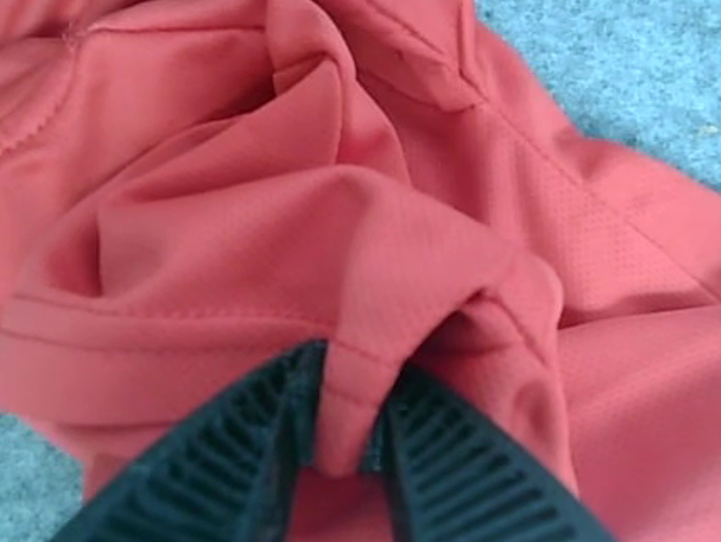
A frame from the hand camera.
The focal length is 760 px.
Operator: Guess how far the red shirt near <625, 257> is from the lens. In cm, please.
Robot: 15.0 cm
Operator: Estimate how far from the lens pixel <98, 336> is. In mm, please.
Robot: 143 mm
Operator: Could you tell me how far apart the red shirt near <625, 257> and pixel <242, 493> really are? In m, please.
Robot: 0.092 m
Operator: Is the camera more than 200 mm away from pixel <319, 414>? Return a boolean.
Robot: false
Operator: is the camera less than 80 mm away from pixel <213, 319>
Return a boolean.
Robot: false
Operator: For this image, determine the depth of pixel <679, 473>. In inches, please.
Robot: 5.2 in
